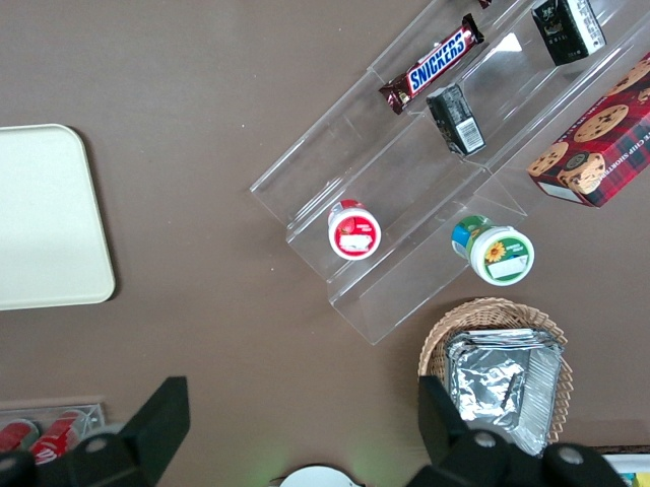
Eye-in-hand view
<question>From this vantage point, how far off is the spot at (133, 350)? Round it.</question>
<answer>About 62 cm.</answer>
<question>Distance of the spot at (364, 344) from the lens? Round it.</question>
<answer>It's 63 cm away.</answer>
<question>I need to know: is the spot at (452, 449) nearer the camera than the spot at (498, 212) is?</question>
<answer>yes</answer>
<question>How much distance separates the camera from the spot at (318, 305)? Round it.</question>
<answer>61 cm.</answer>
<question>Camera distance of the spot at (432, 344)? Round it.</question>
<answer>59 cm from the camera.</answer>
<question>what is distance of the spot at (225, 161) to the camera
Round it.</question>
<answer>Around 55 cm.</answer>
